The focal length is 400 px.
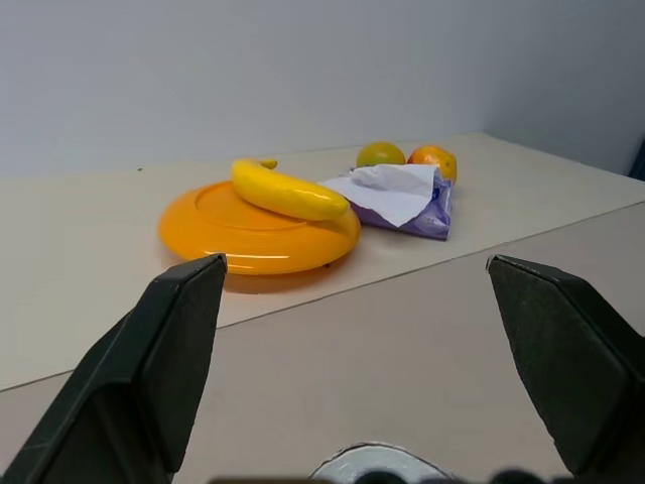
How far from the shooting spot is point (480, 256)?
1.280 ft

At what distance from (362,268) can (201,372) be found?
0.926ft

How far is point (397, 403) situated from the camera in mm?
228

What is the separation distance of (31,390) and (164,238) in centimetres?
14.6

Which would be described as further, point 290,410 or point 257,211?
point 257,211

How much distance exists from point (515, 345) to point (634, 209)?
0.592m

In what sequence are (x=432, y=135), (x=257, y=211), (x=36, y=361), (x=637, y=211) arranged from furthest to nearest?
1. (x=432, y=135)
2. (x=637, y=211)
3. (x=257, y=211)
4. (x=36, y=361)

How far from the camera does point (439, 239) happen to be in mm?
417

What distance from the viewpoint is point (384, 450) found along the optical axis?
0.113 metres

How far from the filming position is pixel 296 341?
0.269m

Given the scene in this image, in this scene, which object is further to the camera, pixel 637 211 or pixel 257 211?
pixel 637 211

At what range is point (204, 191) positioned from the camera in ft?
1.281

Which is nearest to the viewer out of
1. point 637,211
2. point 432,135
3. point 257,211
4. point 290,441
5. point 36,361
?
point 290,441

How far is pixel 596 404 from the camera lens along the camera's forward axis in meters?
0.065

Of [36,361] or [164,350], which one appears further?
[36,361]

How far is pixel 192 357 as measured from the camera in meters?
0.078

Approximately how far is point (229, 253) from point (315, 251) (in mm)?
69

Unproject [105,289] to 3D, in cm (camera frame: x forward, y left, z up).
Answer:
(30.8, 16.9, -3.6)

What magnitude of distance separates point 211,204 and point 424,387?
242 mm

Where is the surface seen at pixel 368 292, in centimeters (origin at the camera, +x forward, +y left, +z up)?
(32.6, -3.8, -4.1)

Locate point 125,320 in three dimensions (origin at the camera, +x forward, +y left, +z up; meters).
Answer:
(0.068, 0.034, -0.013)

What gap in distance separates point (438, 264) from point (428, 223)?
54 mm

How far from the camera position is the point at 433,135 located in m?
0.827
